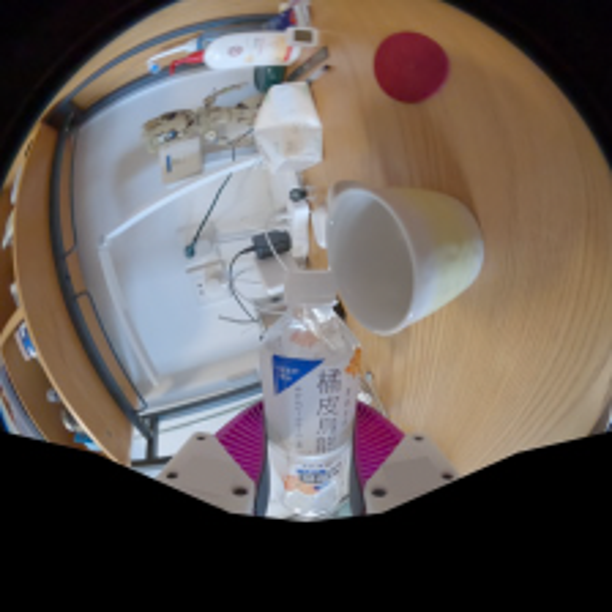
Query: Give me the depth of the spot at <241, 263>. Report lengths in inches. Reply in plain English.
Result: Close to 19.4in.
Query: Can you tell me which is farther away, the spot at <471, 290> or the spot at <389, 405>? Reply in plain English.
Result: I'd go with the spot at <389, 405>.
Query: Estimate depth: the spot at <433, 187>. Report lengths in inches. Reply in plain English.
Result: The camera is 5.8in from the spot at <433, 187>.
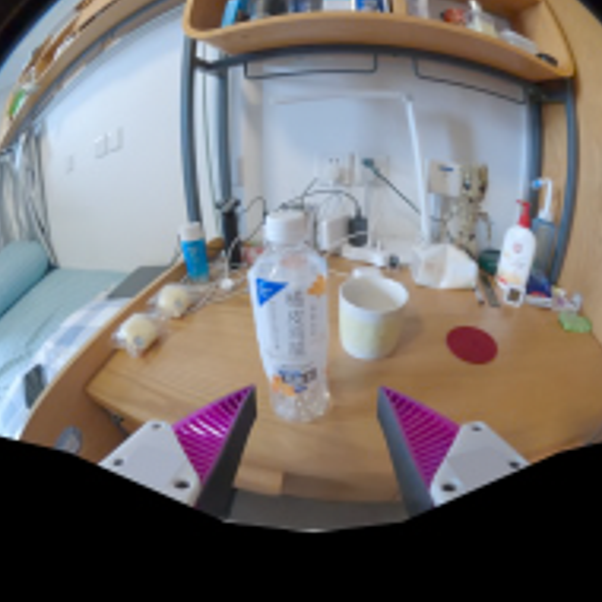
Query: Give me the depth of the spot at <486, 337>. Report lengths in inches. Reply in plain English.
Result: Close to 13.9in.
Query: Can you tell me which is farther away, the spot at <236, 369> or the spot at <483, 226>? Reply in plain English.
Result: I'd go with the spot at <483, 226>.
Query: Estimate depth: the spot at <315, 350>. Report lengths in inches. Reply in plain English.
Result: The camera is 8.7in from the spot at <315, 350>.
